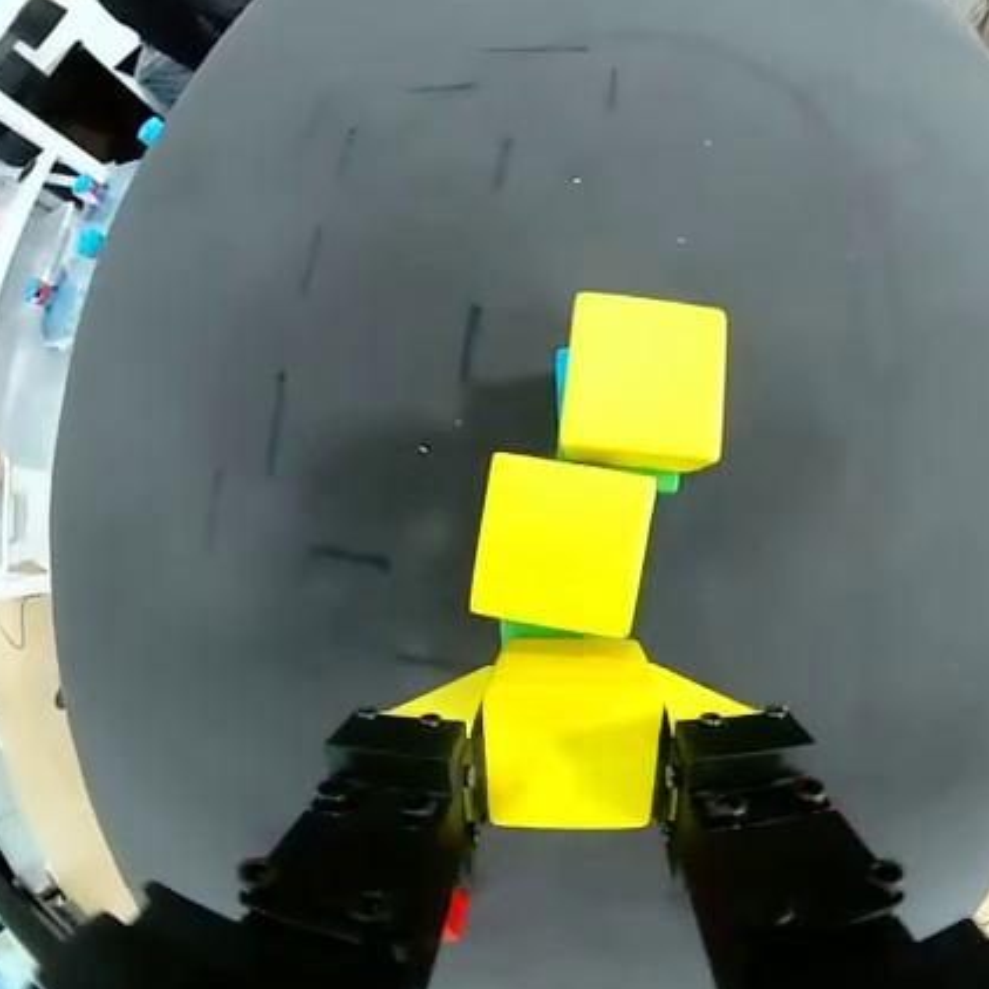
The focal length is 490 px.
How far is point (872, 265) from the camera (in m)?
0.18
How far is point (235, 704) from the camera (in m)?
0.18
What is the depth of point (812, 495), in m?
0.17
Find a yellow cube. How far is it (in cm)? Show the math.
Position in the image: (643, 406)
Endpoints: (568, 375), (722, 392)
Size in pixels = √((722 - 568)² + (392 - 375)²) = 155 px
Actual size ≈ 2.9 cm
Depth = focal length × actual size / size in pixels = 490 × 2.9 / 155 = 9.2 cm
